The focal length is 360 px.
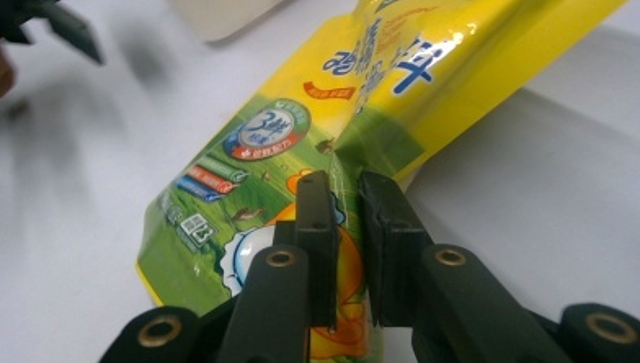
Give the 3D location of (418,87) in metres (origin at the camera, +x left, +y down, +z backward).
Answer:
(-0.025, -0.024, -0.092)

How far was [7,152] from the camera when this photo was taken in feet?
0.842

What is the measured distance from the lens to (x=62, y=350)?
15.3 cm

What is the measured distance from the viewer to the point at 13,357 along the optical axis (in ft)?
0.524

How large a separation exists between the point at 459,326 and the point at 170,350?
4.3cm

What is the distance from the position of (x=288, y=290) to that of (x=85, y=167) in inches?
8.51

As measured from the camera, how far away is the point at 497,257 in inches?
4.88

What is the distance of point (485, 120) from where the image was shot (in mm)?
155

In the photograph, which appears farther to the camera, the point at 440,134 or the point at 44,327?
the point at 44,327

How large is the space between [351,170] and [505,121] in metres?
0.089

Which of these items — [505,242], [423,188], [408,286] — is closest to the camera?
[408,286]

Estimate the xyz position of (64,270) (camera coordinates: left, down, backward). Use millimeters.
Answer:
(132, 46, -179)

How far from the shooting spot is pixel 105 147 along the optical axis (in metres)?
0.224

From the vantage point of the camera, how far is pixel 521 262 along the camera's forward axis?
4.77 inches

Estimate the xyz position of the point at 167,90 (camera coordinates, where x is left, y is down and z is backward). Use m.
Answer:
(0.104, -0.062, -0.238)

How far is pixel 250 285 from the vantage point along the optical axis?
2.43 inches

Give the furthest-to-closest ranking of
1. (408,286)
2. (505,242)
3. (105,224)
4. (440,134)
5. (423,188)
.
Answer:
(105,224)
(423,188)
(505,242)
(440,134)
(408,286)

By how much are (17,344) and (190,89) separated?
0.538 ft

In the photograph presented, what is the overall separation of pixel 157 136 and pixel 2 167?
0.134 meters

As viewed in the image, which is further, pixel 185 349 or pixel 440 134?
pixel 440 134

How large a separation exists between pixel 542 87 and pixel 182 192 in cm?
15.9

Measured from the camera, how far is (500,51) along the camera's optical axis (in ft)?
0.303

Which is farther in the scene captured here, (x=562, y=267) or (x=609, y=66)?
(x=609, y=66)
